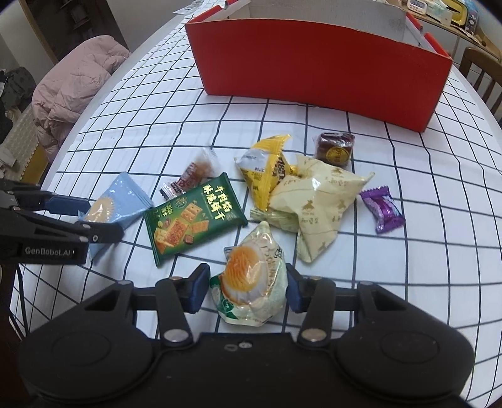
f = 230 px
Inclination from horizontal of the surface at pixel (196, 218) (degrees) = 5 degrees
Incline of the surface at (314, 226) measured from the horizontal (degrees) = 47 degrees
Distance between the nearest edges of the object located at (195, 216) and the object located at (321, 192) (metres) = 0.023 m
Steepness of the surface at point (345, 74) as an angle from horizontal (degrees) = 85 degrees
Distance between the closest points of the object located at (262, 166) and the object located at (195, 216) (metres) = 0.012 m
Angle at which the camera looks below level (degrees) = 61 degrees
